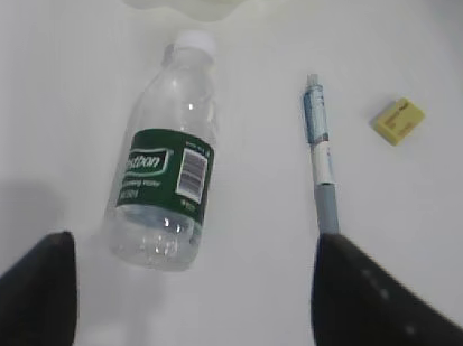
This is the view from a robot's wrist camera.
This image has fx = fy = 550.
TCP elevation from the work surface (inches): 10
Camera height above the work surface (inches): 15
